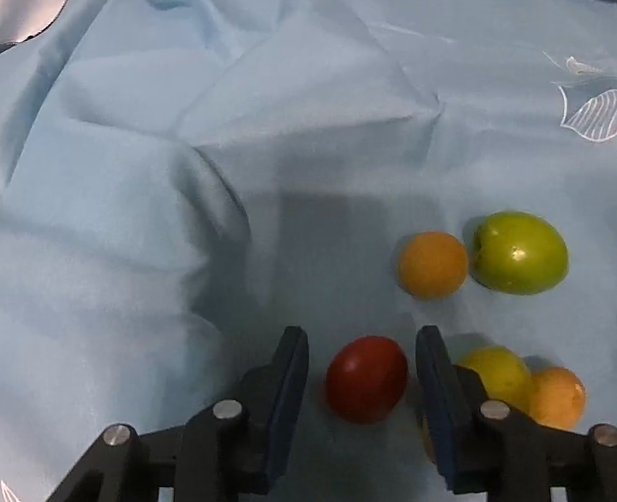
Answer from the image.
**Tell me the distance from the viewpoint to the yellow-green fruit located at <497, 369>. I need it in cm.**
I'd estimate 10 centimetres.

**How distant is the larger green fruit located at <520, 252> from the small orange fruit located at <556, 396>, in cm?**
Estimated: 5 centimetres.

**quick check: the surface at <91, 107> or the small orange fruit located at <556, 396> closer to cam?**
Looks like the small orange fruit located at <556, 396>.

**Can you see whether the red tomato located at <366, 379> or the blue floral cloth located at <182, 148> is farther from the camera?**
The blue floral cloth is farther.

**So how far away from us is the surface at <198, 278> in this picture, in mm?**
The surface at <198, 278> sits about 113 millimetres away.

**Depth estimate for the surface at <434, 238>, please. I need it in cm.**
Around 13 centimetres.

